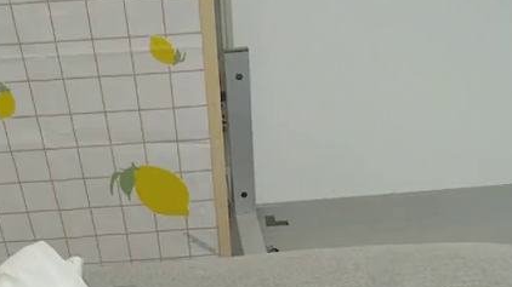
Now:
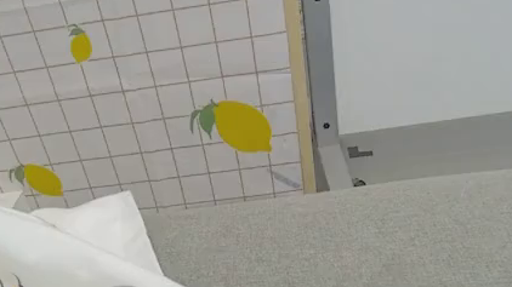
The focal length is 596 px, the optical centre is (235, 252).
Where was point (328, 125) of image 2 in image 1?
[245, 194]
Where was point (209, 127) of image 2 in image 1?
[128, 189]
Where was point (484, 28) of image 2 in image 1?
[389, 115]
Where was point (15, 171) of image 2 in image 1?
out of view
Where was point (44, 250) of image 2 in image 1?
moved
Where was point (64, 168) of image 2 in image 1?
out of view
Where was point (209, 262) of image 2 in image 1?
out of view
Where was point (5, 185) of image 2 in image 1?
out of view
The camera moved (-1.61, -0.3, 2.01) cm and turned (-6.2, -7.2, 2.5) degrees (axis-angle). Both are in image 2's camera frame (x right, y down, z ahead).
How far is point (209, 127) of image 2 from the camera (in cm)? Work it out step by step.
Match in image 1: (128, 189)
Lens distortion: small
Corrected for the turn = (128, 189) rotated by (6.2, 7.2, -2.5) degrees = (199, 127)
Shift in x = 199 - 209 = -10 px
Pixels from centre = 199 - 235 = -36 px
Depth = (focal length * move right - pixels from centre * move ahead) / shift = (596 * (-1.61) - (-36) * 2.01) / (-10) = (-959.56 - (-72.36)) / (-10) = -887.2 / (-10) = 88.7 cm
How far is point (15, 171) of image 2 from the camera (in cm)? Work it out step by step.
Match in image 1: out of view, so can't triangulate
Depth by eye ~ 94.8 cm
